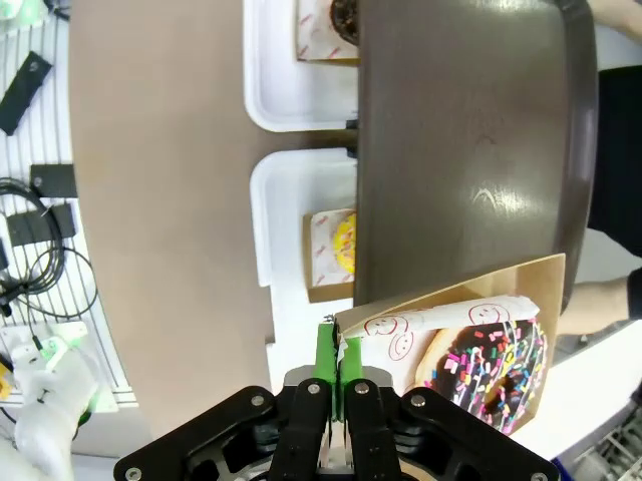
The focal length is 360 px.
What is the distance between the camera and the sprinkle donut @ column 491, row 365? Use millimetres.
approx. 158 millimetres

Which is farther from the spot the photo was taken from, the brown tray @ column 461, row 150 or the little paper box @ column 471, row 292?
the brown tray

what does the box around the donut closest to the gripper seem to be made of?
it seems to be made of thin brown cardboard.

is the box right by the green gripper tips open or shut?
it's open, so you can see what's inside.

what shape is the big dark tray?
it looks like a rectangle with rounded corners.

